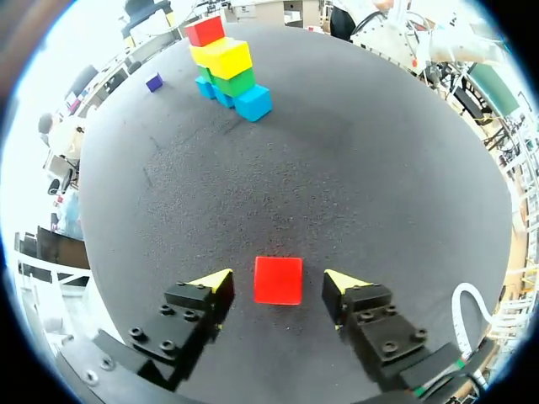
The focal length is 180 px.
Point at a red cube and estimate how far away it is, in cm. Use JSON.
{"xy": [278, 275], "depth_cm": 10.7}
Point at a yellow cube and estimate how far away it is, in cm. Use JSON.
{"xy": [237, 61], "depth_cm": 11.4}
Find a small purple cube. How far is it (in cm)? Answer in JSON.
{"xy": [154, 82], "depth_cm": 22.9}
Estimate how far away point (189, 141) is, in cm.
18.3
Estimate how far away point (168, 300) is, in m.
0.066
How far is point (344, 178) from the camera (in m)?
0.154
